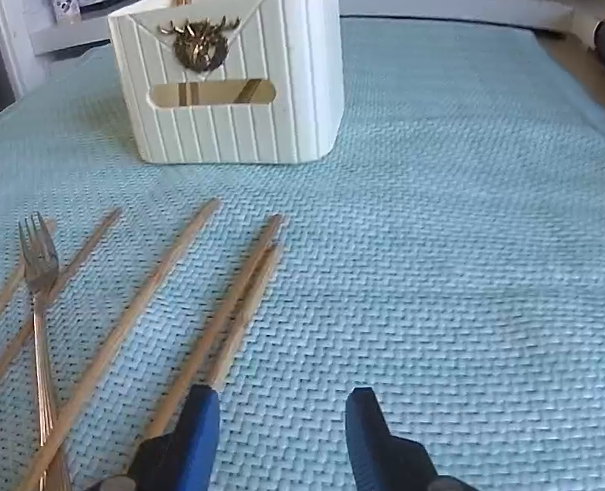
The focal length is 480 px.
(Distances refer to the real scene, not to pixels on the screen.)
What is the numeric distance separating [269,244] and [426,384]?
0.120 meters

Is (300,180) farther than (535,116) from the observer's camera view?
No

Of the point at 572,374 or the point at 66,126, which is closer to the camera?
the point at 572,374

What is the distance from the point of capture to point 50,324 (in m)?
0.231

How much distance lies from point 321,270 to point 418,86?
0.970ft

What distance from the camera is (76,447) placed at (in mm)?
170

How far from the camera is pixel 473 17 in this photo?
26.52 inches

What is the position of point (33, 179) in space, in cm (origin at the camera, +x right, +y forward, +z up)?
(-24.1, 37.7, 6.3)

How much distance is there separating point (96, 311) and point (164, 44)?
18.6 cm

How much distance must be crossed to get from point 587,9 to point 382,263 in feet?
2.322

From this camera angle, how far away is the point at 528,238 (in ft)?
0.853

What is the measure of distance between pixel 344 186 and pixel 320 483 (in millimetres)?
200

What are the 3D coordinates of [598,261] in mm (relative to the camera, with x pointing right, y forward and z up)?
(173, 239, -7)

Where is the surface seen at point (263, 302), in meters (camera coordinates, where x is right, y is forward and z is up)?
(-0.020, 0.236, -0.028)

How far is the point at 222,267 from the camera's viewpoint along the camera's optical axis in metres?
0.259

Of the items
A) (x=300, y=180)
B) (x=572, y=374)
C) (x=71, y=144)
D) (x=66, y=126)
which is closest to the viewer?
(x=572, y=374)

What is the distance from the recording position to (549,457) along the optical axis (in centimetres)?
15.4

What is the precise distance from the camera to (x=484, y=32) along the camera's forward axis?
0.642 meters

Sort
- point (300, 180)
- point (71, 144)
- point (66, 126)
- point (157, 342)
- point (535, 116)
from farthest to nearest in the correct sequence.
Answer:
point (66, 126) → point (71, 144) → point (535, 116) → point (300, 180) → point (157, 342)

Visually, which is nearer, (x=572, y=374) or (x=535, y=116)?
(x=572, y=374)

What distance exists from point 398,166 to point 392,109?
4.36 inches

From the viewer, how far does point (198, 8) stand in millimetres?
276

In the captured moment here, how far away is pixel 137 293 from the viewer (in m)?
0.242
